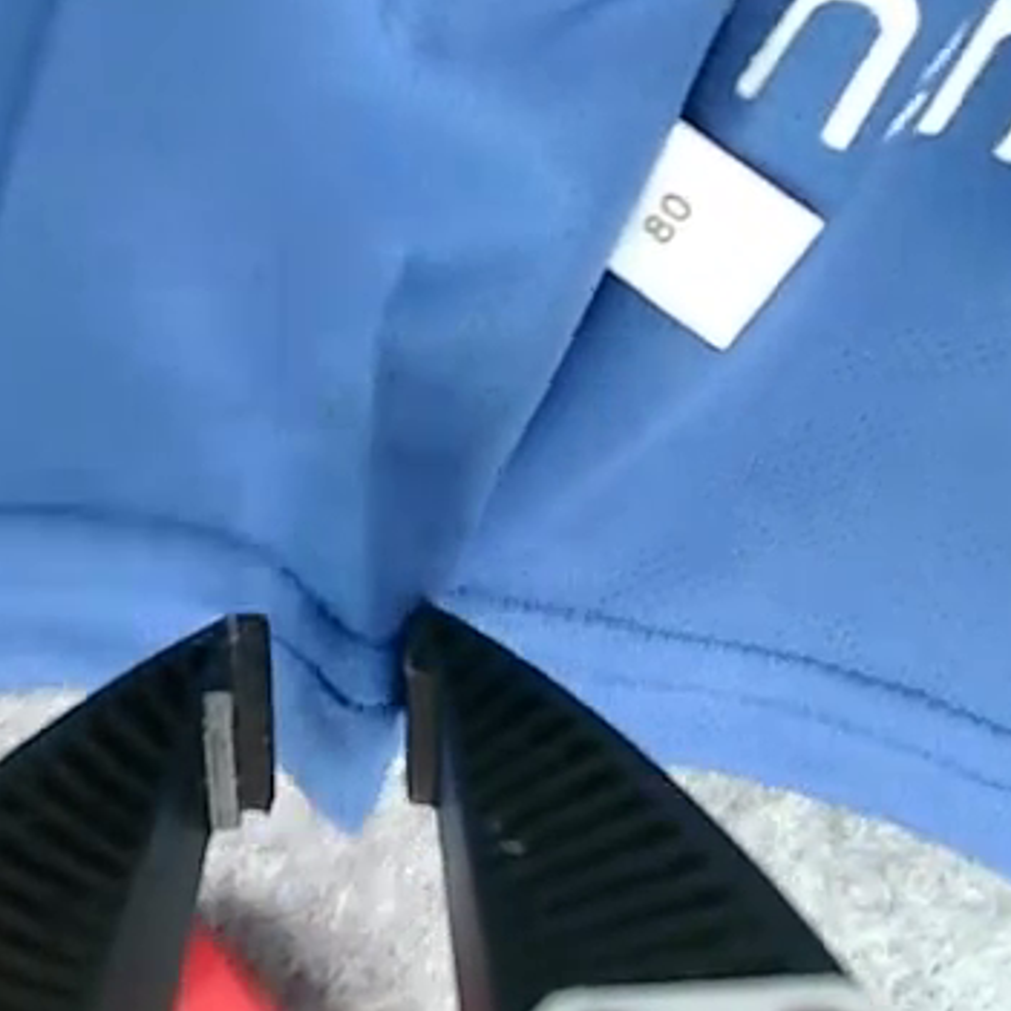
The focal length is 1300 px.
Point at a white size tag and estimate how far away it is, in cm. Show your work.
Position in the image: (715, 234)
Opposite edges: (657, 304), (753, 171)
Span in the image = sqrt((753 - 657)^2 + (304 - 171)^2) = 164 px
Physical span: about 1.5 cm
Depth = focal length * physical span / span in the image = 1300 * 1.5 / 164 = 11.9 cm
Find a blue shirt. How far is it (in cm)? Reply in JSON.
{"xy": [306, 174], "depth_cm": 12.5}
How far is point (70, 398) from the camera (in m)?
0.14
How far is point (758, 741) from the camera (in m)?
0.15
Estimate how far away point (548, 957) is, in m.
0.08
